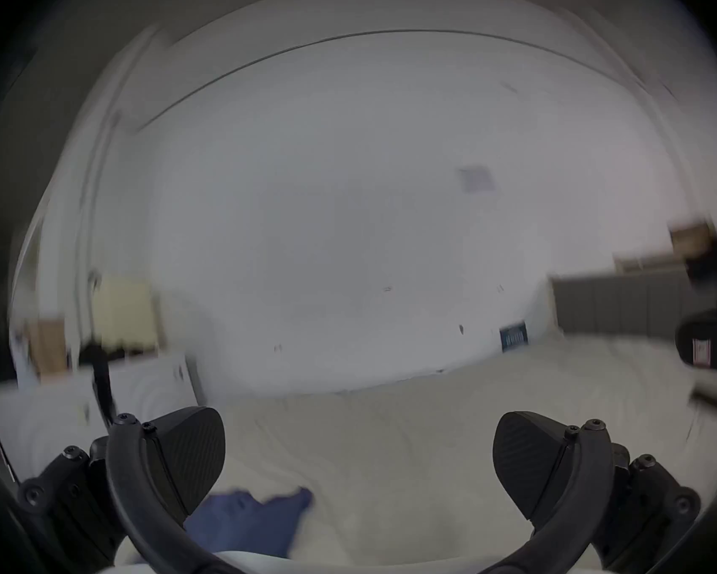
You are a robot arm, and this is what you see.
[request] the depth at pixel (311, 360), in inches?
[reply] The estimated depth of pixel (311, 360) from the camera is 47.3 inches.
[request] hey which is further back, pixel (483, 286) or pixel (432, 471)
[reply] Measured from the camera, the farther of pixel (483, 286) and pixel (432, 471) is pixel (483, 286).
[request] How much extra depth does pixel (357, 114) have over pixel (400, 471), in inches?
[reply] The distance from the camera to pixel (357, 114) exceeds that to pixel (400, 471) by 31.8 inches.
